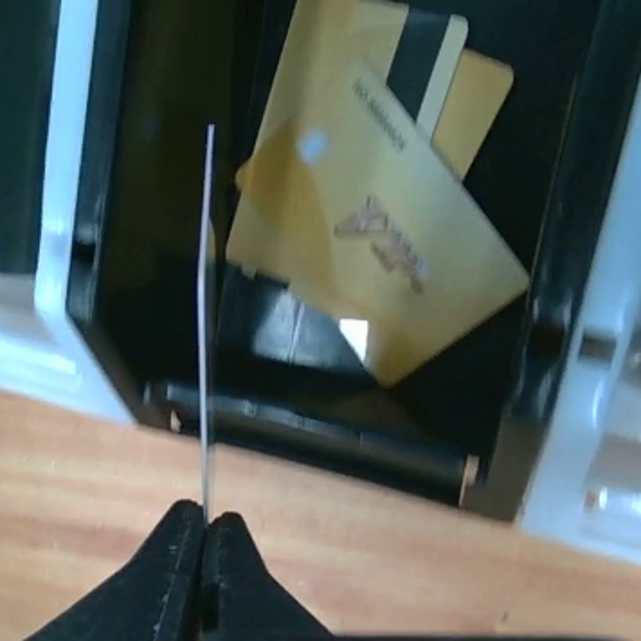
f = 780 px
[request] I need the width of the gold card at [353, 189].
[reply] 5.4 centimeters
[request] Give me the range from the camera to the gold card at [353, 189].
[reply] 23.6 centimeters
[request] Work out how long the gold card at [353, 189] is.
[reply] 8.5 centimeters
